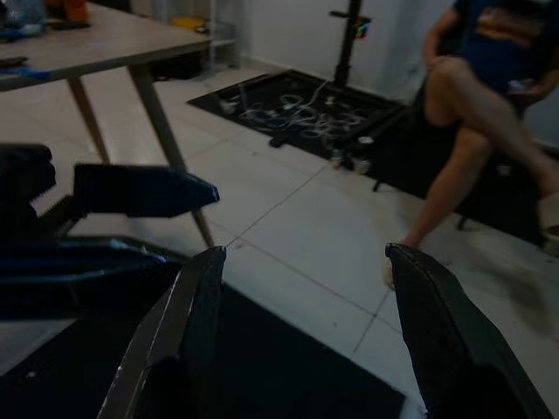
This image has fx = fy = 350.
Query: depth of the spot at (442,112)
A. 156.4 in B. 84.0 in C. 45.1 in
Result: C. 45.1 in
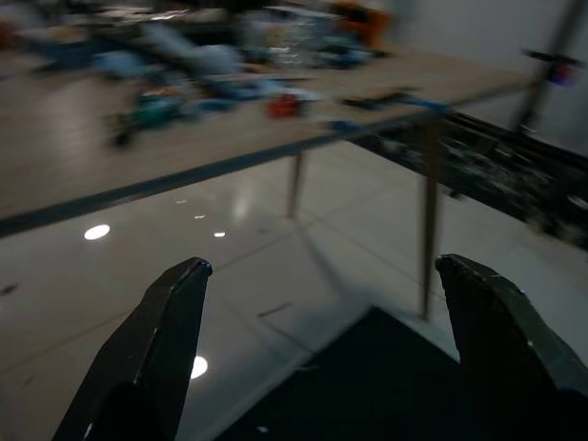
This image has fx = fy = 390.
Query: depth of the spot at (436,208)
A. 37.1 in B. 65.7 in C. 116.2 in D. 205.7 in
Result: A. 37.1 in
